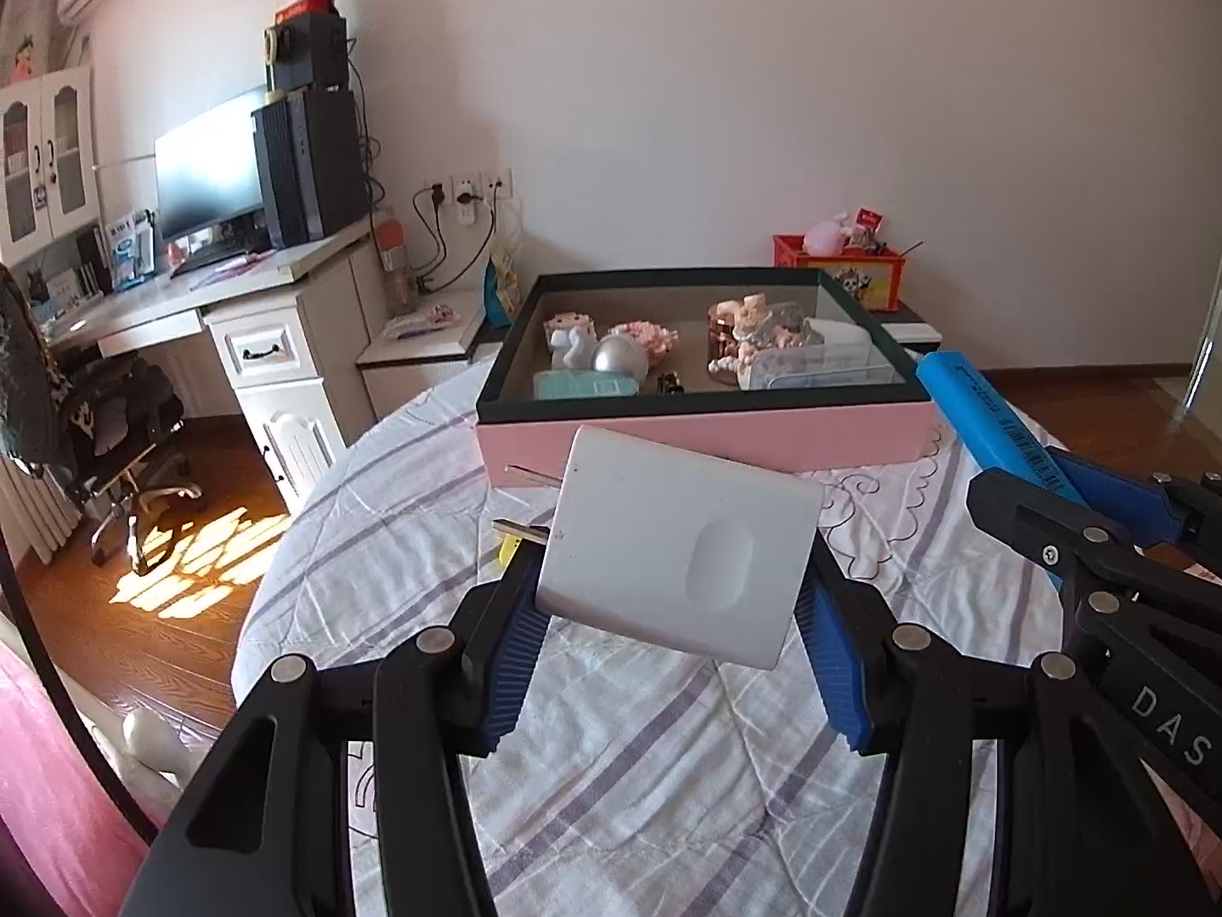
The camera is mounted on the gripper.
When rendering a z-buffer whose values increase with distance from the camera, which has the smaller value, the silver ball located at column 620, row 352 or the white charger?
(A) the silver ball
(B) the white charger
(B)
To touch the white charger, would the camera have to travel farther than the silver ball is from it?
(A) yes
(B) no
(B)
